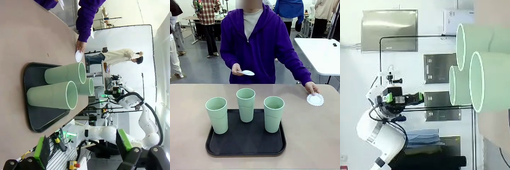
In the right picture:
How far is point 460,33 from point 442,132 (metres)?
around 3.830 m
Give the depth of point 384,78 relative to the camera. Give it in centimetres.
around 104.4 cm
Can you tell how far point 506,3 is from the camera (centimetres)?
around 78.5 cm
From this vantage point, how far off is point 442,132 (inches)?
around 170.5 in
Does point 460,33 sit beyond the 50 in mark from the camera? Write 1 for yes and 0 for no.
0
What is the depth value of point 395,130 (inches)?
around 43.4 in
